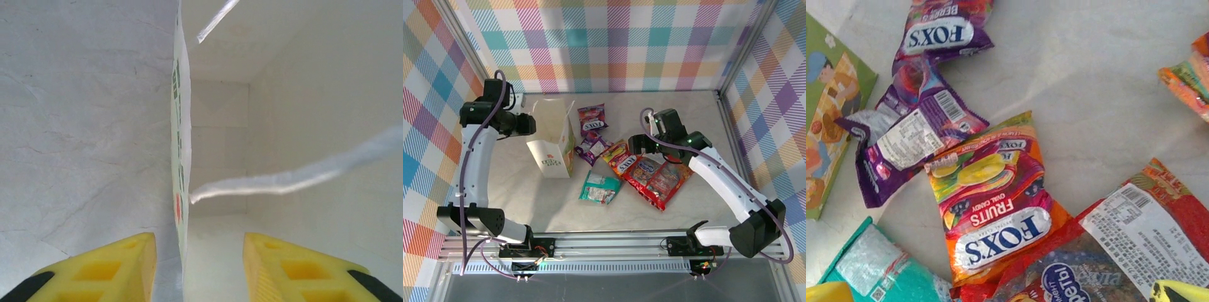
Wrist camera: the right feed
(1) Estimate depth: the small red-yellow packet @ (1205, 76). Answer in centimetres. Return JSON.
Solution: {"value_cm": 24.4}
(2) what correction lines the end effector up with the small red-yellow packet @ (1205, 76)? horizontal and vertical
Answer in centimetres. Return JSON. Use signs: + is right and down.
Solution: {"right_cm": 17.0, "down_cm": -4.5}
